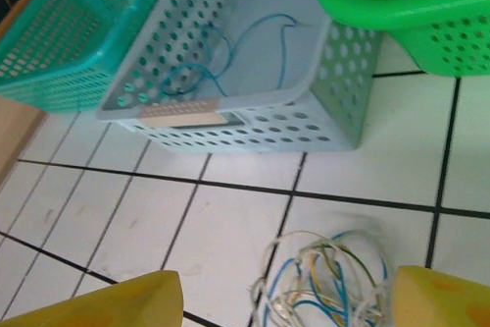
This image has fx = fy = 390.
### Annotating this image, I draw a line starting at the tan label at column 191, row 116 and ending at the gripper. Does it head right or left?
right

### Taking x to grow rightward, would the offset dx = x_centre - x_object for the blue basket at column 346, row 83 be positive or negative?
negative

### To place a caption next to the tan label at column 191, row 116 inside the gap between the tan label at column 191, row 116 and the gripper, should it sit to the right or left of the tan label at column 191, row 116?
right

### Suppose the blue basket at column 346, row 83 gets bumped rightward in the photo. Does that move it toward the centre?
no

